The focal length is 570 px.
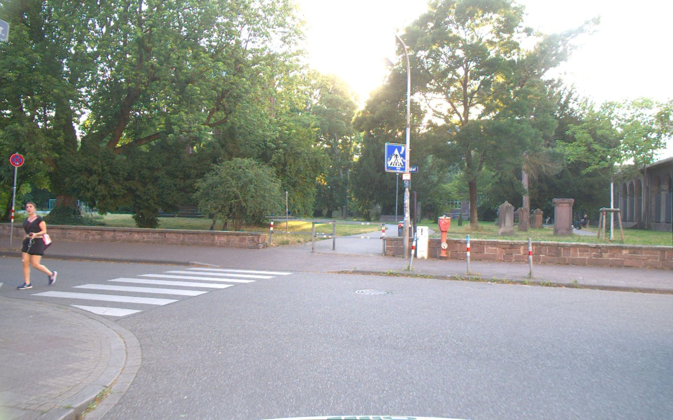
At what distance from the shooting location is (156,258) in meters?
16.9

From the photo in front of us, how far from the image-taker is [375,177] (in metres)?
59.3

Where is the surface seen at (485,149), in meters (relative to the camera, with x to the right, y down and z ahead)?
(9.38, -3.58, 36.91)

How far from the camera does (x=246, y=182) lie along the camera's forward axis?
21.2 m

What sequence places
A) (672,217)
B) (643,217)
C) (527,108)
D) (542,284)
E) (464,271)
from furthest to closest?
(643,217), (672,217), (527,108), (464,271), (542,284)

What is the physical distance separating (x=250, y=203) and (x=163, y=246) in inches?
132

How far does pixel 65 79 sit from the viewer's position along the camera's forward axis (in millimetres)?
22898

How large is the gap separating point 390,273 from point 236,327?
7140 mm

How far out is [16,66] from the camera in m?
20.2

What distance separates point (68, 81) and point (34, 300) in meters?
14.5

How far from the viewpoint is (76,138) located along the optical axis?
27.9 meters

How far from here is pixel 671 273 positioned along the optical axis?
13765 mm

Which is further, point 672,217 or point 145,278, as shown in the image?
point 672,217

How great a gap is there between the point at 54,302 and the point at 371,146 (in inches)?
2047

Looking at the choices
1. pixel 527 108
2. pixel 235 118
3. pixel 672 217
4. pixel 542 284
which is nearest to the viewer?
pixel 542 284

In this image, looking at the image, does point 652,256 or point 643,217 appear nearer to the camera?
point 652,256

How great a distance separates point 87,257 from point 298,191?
49.8 ft

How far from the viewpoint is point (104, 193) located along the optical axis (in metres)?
22.6

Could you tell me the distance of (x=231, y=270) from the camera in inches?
558

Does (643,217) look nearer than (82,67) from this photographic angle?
No

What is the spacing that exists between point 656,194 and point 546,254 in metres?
43.2

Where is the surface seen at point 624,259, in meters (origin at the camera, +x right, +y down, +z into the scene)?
(7.84, 1.40, 15.74)

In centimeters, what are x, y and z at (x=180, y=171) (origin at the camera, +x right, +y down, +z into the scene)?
(-660, -136, 2307)
